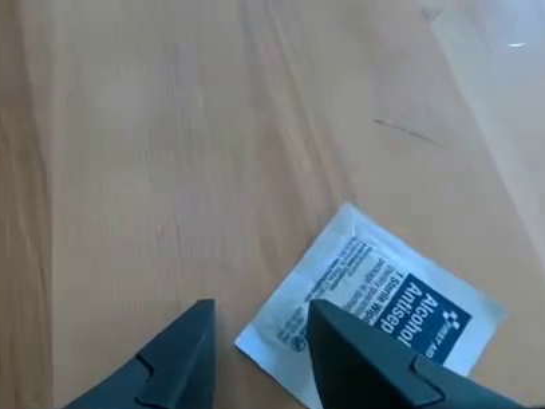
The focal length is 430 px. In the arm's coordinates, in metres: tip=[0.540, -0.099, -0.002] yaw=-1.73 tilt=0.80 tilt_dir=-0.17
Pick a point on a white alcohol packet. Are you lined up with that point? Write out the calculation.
White alcohol packet: pixel (359, 270)
Where the gripper would land if lowered vertically: (269, 317)
Error right in the picture ≈ 0.024 m
Error up in the picture ≈ 0.013 m
Picture right, in the arm's axes = (cos(yaw), sin(yaw)) = (cos(-1.73), sin(-1.73)) = (-0.159, -0.987)
Picture up, in the arm's axes = (-sin(yaw), cos(yaw)) = (0.987, -0.159)
Move = error right × picture right + error up × picture up = 0.024 × (-0.159, -0.987) + 0.013 × (0.987, -0.159) = (0.009, -0.026) m
New position = tip + move = (0.540, -0.099) + (0.009, -0.026) = (0.549, -0.125) m
Distance to move = √(0.009² + (-0.026)²) = 0.028 m
Lined up (within 0.02 m)? 0.028 ≥ 0.02, so no
